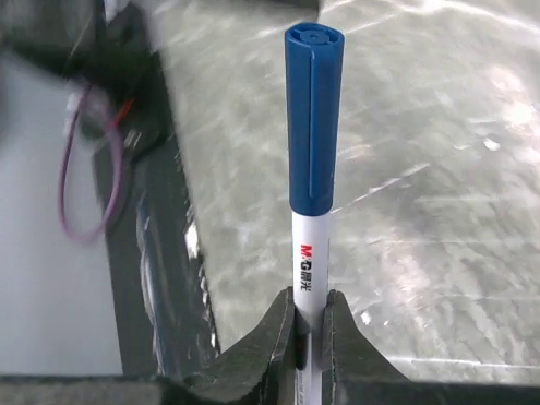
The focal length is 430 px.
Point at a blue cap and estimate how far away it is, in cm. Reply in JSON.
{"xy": [313, 44], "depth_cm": 8.3}
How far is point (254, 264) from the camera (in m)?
0.356
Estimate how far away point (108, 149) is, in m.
0.477
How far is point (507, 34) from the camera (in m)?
0.286
